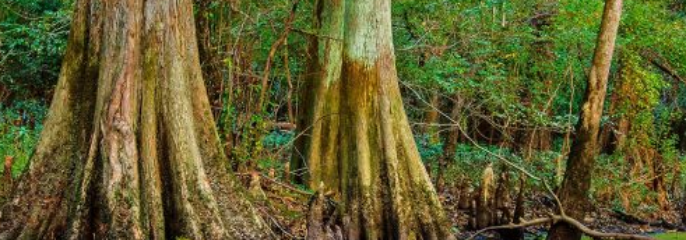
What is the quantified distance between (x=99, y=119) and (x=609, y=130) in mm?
19761

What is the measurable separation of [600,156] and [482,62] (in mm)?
3562

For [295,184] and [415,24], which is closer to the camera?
[295,184]

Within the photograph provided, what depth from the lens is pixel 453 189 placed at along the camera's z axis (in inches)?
723

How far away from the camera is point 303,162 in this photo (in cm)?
1245

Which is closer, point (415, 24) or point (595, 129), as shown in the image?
point (595, 129)

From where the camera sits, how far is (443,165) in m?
19.6

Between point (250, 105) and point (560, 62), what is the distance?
9.81 metres

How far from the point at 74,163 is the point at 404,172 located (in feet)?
11.2

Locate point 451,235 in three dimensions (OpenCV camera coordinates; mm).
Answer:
(1061, 1121, 11087)

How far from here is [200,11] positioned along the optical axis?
1178 cm

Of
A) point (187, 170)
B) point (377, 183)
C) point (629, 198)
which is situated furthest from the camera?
point (629, 198)

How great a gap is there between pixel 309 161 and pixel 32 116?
818cm

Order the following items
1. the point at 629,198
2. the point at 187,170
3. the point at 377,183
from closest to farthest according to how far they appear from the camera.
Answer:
the point at 187,170 < the point at 377,183 < the point at 629,198

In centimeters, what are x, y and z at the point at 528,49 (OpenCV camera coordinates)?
(335, -127, 2059)

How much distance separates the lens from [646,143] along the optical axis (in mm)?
19667

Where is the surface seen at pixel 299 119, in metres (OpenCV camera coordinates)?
(-0.48, -0.01, 12.80)

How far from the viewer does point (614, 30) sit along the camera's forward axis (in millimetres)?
12080

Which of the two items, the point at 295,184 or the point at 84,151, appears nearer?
the point at 84,151

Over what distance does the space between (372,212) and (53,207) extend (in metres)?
3.34

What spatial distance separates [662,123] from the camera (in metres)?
22.0

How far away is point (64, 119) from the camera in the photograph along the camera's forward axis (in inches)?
367

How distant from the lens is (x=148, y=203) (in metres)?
8.40
